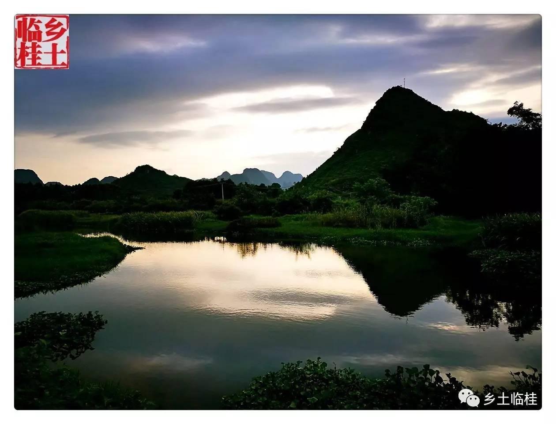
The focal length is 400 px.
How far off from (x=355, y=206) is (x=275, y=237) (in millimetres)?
5945

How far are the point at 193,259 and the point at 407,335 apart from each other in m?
8.98

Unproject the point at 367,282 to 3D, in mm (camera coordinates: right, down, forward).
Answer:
(2407, 1908, 10734)

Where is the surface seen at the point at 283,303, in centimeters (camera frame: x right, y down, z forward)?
(12, 204, 894)

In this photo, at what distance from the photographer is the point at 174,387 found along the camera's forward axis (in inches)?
211

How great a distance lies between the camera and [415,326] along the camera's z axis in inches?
296

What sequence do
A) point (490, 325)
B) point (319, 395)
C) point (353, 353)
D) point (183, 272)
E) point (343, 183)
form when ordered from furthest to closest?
point (343, 183), point (183, 272), point (490, 325), point (353, 353), point (319, 395)

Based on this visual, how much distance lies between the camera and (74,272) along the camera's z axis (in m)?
11.1

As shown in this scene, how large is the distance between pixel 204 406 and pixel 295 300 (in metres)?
4.42

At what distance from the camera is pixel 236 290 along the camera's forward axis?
32.8ft

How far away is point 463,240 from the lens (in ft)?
54.3

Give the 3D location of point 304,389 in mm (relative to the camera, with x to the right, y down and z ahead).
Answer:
(338, 2282, 5133)

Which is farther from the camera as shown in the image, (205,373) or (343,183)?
(343,183)

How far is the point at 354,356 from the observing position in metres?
6.20

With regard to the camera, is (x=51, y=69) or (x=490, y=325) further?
(x=490, y=325)

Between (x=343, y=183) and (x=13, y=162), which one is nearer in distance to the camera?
(x=13, y=162)

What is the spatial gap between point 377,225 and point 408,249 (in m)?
4.21

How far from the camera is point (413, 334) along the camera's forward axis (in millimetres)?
7133

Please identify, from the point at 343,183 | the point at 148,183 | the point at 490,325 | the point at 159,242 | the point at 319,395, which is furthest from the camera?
the point at 343,183

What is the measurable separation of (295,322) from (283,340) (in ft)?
3.19

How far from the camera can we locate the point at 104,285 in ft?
33.8

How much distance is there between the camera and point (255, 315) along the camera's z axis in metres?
8.12

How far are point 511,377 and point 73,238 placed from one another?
14.6m
